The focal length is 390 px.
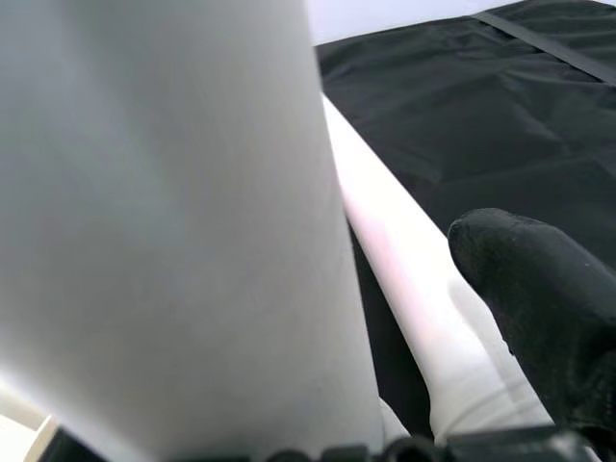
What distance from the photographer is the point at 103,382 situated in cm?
5.6

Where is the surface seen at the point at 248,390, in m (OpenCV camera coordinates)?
(-0.010, 0.027, 0.065)

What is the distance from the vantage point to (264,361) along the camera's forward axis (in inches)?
2.46

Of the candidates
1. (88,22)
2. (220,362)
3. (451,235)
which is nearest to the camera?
(88,22)

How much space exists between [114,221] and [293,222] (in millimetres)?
23

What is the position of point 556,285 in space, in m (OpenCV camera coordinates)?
(0.042, 0.010, 0.067)

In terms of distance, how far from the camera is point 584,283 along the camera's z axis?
65 millimetres

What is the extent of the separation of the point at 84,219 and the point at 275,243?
2.4 centimetres

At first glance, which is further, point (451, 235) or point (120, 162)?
point (451, 235)

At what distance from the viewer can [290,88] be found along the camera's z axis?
5.6cm

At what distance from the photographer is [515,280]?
0.07 metres

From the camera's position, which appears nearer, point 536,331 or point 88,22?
point 88,22

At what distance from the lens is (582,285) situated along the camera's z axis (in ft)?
0.21

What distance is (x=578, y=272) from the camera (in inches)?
2.63

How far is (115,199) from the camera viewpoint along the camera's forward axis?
0.05 m

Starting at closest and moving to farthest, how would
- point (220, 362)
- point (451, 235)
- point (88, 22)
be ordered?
point (88, 22) < point (220, 362) < point (451, 235)

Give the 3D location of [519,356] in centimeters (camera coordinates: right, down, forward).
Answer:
(4.0, 2.5, 7.3)

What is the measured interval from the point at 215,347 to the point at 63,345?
21 mm

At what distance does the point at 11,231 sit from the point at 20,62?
0.061 ft

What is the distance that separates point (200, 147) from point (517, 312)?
6.2 centimetres

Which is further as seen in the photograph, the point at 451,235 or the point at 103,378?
the point at 451,235

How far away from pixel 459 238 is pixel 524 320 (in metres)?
0.03

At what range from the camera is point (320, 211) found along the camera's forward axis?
61 mm
